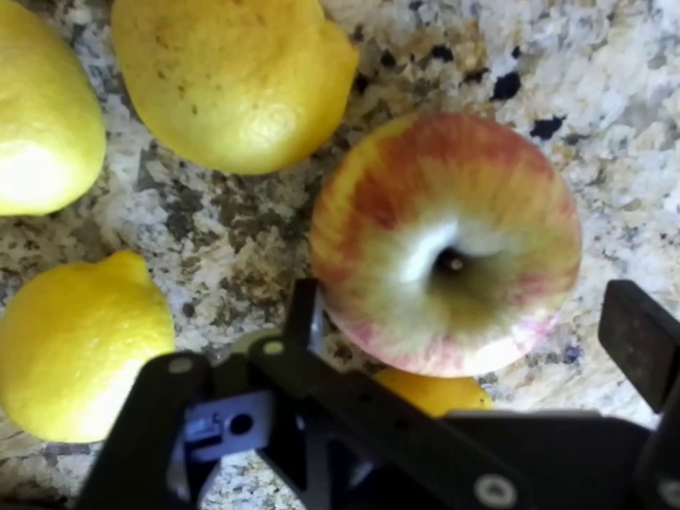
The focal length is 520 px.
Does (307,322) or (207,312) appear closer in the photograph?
(307,322)

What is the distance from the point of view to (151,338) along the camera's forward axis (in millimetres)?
182

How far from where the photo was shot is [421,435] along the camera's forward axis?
3.17 inches

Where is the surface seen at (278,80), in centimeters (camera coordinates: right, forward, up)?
(-1.6, 13.5, 4.5)

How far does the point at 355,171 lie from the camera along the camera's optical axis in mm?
141

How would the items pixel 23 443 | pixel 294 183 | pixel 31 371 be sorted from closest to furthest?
1. pixel 31 371
2. pixel 294 183
3. pixel 23 443

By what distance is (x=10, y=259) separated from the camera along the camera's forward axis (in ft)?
0.704

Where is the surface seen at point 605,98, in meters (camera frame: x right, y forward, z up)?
(0.098, 0.186, 0.058)

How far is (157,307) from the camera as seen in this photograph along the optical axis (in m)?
0.190

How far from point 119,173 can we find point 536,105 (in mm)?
158

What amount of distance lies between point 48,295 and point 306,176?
3.77 inches

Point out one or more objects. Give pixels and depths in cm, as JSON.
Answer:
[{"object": "red-and-yellow apple", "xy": [446, 244], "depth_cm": 13.8}]

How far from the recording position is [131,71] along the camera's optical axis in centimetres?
14.1

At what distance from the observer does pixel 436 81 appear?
0.187m

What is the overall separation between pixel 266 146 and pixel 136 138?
0.076m

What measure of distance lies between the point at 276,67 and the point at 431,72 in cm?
7.3

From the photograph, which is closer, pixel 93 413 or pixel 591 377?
pixel 93 413

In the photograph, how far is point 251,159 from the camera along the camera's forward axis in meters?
0.150
